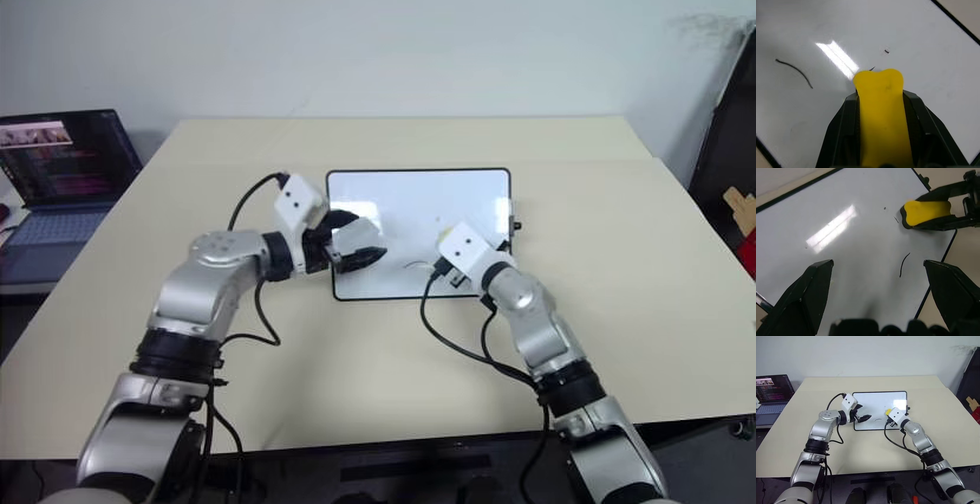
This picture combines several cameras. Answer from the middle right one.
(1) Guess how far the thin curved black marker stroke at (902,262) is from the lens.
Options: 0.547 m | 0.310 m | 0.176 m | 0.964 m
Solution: 0.176 m
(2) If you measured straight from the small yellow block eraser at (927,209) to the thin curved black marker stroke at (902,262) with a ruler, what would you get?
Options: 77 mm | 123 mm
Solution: 77 mm
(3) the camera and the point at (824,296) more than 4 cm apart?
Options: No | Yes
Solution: Yes
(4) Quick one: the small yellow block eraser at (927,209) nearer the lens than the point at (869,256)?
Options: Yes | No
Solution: No
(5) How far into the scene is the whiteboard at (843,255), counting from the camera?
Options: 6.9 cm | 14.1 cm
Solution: 14.1 cm
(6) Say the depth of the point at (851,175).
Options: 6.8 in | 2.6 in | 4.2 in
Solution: 6.8 in
